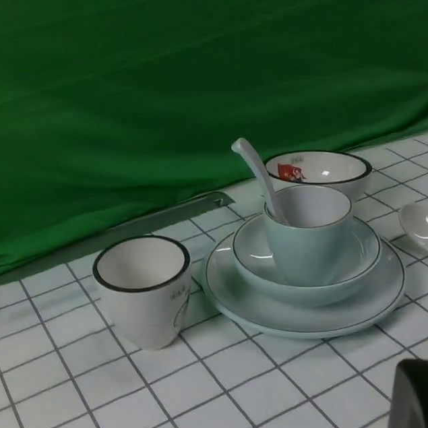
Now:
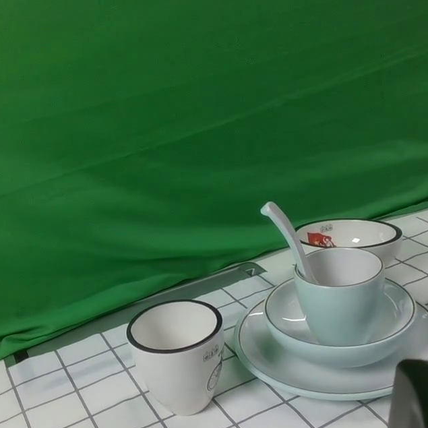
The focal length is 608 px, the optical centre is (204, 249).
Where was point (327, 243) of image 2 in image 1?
[297, 175]
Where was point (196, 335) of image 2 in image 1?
[163, 274]
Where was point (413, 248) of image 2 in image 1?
[381, 181]
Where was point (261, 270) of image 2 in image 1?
[230, 201]
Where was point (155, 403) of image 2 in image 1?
[121, 337]
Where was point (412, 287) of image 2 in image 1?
[378, 223]
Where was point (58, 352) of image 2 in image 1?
[22, 282]
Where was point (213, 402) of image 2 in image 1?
[179, 337]
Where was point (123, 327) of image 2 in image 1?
[89, 258]
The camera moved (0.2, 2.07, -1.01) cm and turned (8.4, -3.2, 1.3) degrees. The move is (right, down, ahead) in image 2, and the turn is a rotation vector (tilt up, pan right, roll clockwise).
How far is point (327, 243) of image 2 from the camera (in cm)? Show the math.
In image 1: (297, 175)
Lens distortion: small
Without the rotation = (297, 175) rotated by (-8.4, 3.2, -1.3) degrees = (331, 262)
Shift in y = 262 - 243 = 19 px
Pixels from centre = 262 - 249 = 13 px
Depth = (focal length * move down - pixels from centre * move ahead) / shift = (608 * 2.07 - 13 * (-1.01)) / 19 = (1258.56 - (-13.13)) / 19 = 1271.69 / 19 = 66.9 cm
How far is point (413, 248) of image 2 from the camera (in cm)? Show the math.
In image 1: (381, 181)
Lens distortion: small
Without the rotation = (381, 181) rotated by (-8.4, 3.2, -1.3) degrees = (417, 266)
Shift in y = 266 - 248 = 18 px
Pixels from centre = 266 - 249 = 17 px
Depth = (focal length * move down - pixels from centre * move ahead) / shift = (608 * 2.07 - 17 * (-1.01)) / 18 = (1258.56 - (-17.17)) / 18 = 1275.73 / 18 = 70.9 cm
